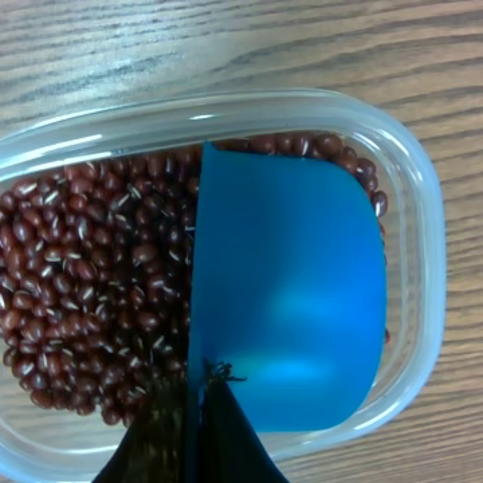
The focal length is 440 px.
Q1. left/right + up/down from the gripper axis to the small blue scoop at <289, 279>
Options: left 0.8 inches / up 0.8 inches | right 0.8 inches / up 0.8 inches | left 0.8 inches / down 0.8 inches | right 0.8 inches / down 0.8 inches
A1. right 0.8 inches / up 0.8 inches

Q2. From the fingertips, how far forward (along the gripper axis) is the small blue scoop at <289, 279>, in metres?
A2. 0.017 metres

